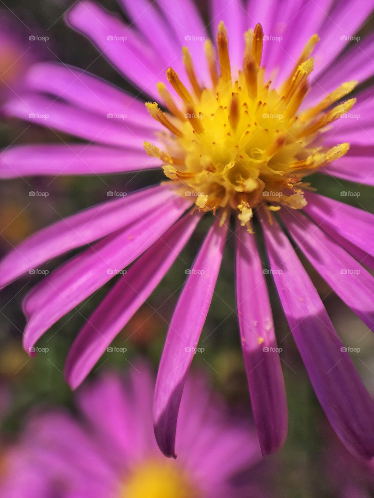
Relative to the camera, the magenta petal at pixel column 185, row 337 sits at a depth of 3 centimetres.
